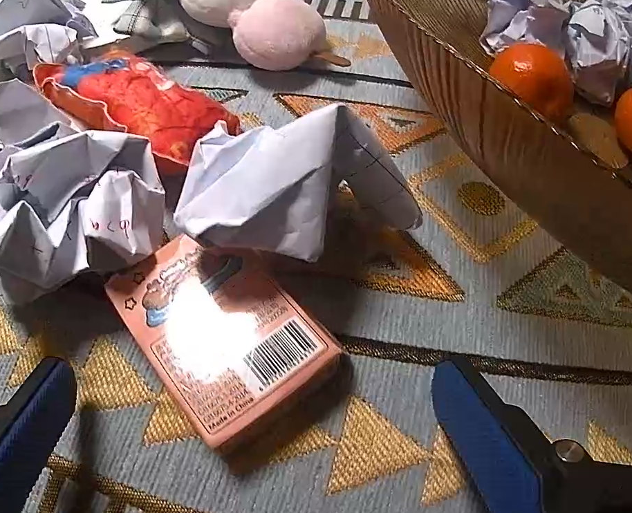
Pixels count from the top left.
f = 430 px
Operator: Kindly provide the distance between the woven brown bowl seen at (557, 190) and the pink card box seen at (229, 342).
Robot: About 8.6 centimetres apart.
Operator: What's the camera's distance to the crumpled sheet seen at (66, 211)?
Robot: It's roughly 10.3 centimetres from the lens.
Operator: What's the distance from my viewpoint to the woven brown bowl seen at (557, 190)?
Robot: Roughly 8.4 centimetres.
